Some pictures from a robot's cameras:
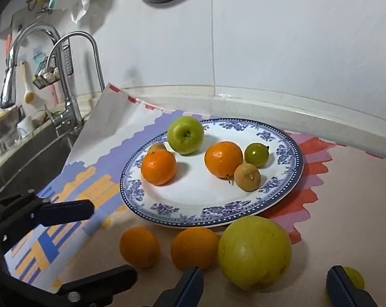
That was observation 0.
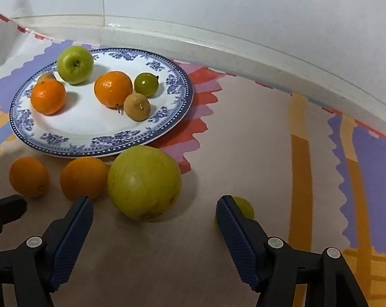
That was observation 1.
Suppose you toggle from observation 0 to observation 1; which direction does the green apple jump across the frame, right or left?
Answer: left
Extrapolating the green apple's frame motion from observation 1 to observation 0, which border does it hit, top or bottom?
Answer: bottom
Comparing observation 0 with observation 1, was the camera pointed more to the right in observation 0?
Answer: no
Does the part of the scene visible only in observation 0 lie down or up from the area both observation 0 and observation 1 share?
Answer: up
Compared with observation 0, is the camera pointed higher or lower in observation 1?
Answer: lower
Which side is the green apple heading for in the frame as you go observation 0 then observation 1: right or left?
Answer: left
